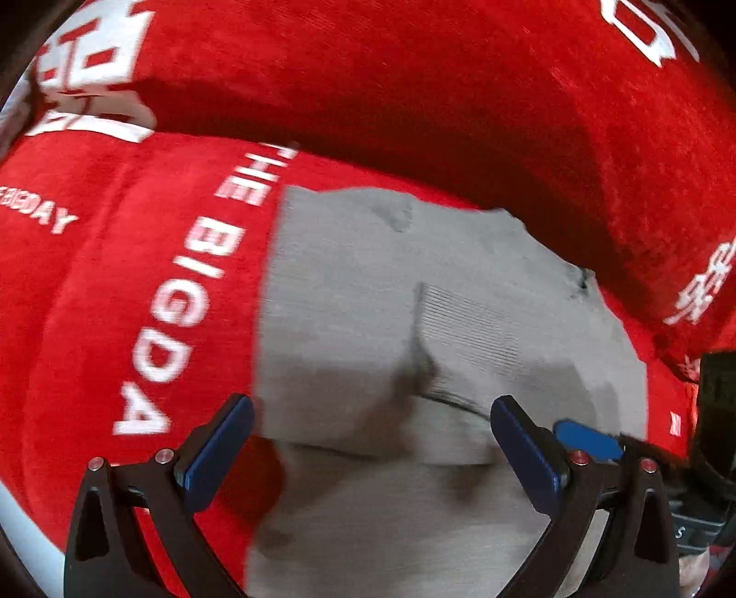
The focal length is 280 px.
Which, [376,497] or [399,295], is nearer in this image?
[376,497]

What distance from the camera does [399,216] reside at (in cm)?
21.1

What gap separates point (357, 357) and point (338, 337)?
1.6 cm

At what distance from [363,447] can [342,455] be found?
0.50 inches

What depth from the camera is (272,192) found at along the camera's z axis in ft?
0.669

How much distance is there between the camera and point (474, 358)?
190 millimetres

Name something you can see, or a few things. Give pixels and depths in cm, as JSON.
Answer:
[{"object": "small grey knit garment", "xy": [368, 285], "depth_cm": 18.2}]

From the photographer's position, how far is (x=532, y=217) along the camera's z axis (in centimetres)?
23.4

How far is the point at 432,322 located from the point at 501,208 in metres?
0.146

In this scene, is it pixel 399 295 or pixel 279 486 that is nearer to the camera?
pixel 279 486

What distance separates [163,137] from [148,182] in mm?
85

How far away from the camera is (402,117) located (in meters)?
0.177

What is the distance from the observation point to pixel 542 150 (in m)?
0.164

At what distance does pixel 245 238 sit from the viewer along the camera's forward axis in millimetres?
183

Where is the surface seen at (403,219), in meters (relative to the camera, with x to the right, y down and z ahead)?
(0.026, -0.073, 0.212)

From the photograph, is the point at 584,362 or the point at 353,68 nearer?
the point at 353,68

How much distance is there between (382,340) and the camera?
173 mm

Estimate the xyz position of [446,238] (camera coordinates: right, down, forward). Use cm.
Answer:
(6.2, -6.1, 22.0)
